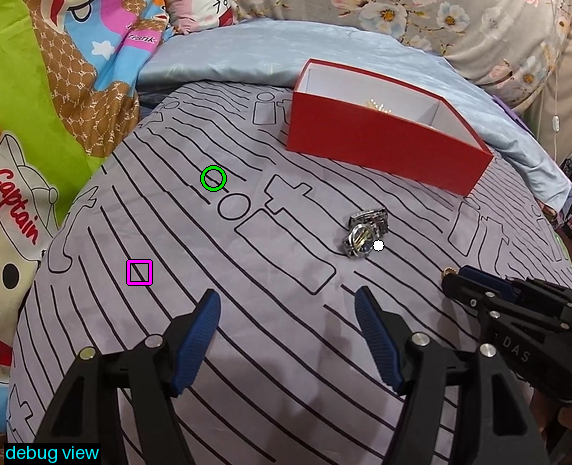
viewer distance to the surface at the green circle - 0.209 m.
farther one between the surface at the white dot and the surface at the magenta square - The surface at the white dot.
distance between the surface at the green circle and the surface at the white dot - 0.150 m.
